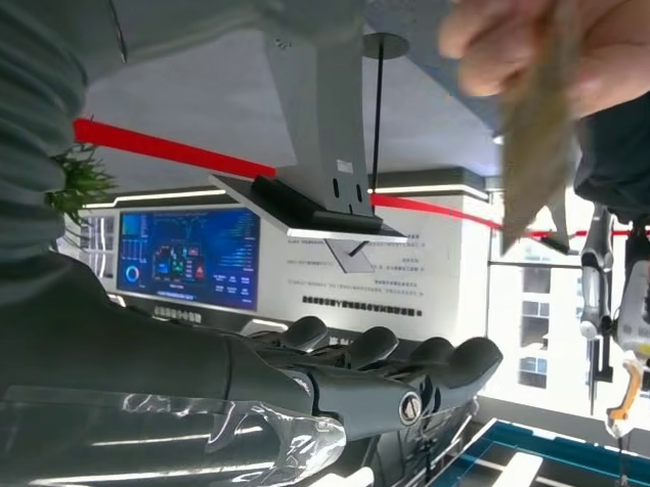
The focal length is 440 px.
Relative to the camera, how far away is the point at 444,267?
17.789ft

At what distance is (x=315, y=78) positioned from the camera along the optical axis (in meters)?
1.137

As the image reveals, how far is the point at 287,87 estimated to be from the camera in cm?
119.9

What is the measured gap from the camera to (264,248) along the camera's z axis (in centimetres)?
553.1

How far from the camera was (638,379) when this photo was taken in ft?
5.003

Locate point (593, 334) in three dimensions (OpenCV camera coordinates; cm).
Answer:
(114.2, 38.6, 177.8)

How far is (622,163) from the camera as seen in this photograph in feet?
2.149

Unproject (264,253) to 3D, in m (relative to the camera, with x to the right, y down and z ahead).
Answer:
(-0.731, 0.122, 5.526)

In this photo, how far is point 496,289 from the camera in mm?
6055

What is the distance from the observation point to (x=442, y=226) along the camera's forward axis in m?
5.489

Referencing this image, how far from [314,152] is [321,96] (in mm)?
151

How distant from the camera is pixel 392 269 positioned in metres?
5.819

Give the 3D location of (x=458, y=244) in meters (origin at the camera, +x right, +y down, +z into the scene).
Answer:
(1.657, 0.007, 5.361)
